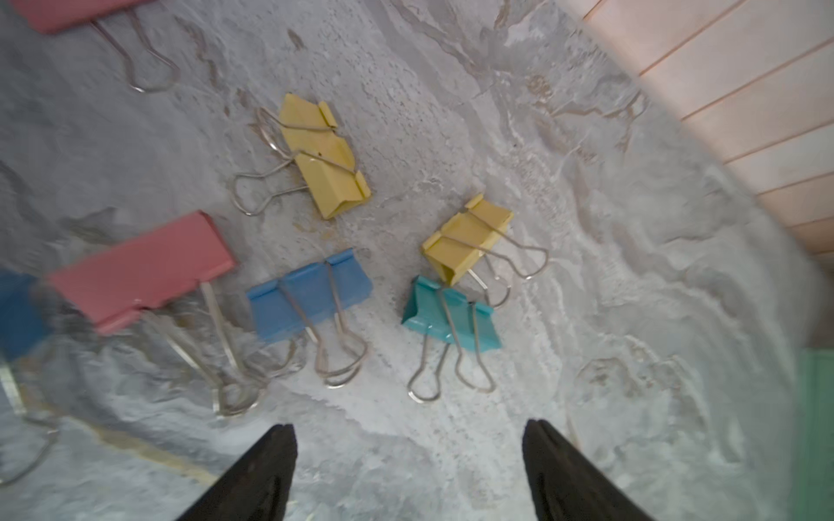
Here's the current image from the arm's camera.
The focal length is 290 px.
What is the current distance between the fingertips and the yellow clip near (x=322, y=154) in centimeters? Tell me briefly.
=> 11.3 cm, roughly.
Along the direction of approach, how far does the blue binder clip near (x=308, y=295) lie ahead of the tips in centimeters? Tell me briefly.
=> Roughly 4.6 cm ahead of the tips.
Please state the horizontal and vertical adjustment that aligns the gripper's axis with the blue binder clip near (x=308, y=295). Report lengths in centimeters. Reply in plain English.
=> Needs 4.4 cm to the left and 2.0 cm up to point at the blue binder clip near (x=308, y=295).
